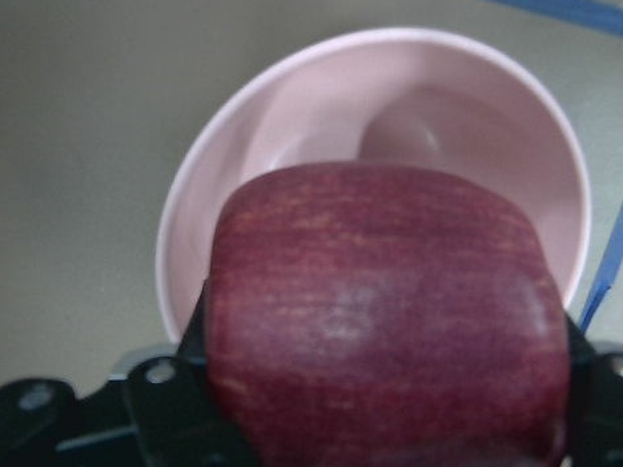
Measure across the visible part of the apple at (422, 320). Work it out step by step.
Physical span ≈ 6.7 cm
Edge pixels: (207, 320), (563, 320)
Span in pixels = 563 - 207 = 356 px
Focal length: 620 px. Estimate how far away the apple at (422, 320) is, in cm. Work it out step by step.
Depth = focal length * physical span / span in pixels = 620 * 6.7 / 356 = 11.7 cm
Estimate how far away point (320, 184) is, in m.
0.132
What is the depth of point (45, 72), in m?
0.186
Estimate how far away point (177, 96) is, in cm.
19.7
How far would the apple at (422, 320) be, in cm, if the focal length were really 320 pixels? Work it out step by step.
Depth = focal length * physical span / span in pixels = 320 * 6.7 / 356 = 6.0 cm
